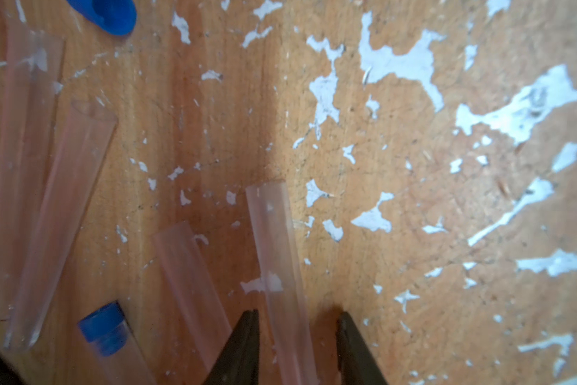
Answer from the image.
1. Going by the photo, to move the blue stopper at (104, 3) to where the test tube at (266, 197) is, would you go right or left?
right
2. The test tube won't move. To reach it, does the blue stopper go up or down in the image?
down
